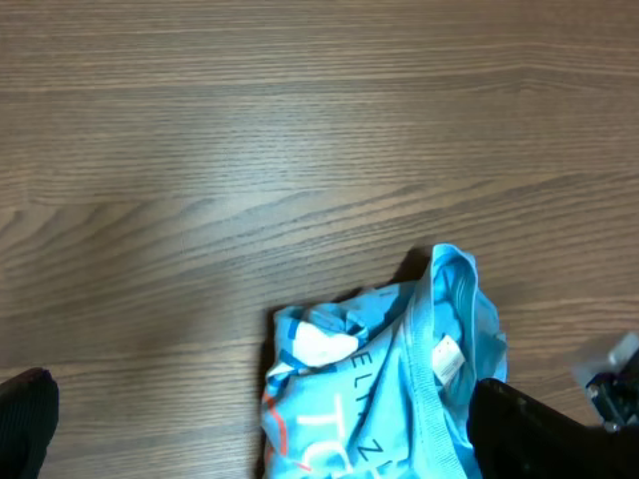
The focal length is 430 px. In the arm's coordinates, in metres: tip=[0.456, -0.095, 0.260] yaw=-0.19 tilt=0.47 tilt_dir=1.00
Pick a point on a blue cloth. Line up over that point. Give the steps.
Blue cloth: at (364, 417)
Going straight down, the gripper lands at: (204, 274)
Offset right in the picture ~ 0.120 m
Offset up in the picture ~ -0.107 m
Picture right, in the arm's axes = (cos(yaw), sin(yaw)) = (cos(-0.19), sin(-0.19)) = (0.982, -0.189)
Picture up, in the arm's axes = (-sin(yaw), cos(yaw)) = (0.189, 0.982)
Move = offset right * picture right + offset up * picture up = 0.120 * (0.982, -0.189) + (-0.107) * (0.189, 0.982) = (0.098, -0.128) m
Goal = tip + move = (0.456, -0.095) + (0.098, -0.128) = (0.554, -0.223) m
Length of the move = sqrt(0.098**2 + (-0.128)**2) = 0.161 m
Lined up already (within 0.02 m)? 0.161 >= 0.02, so no
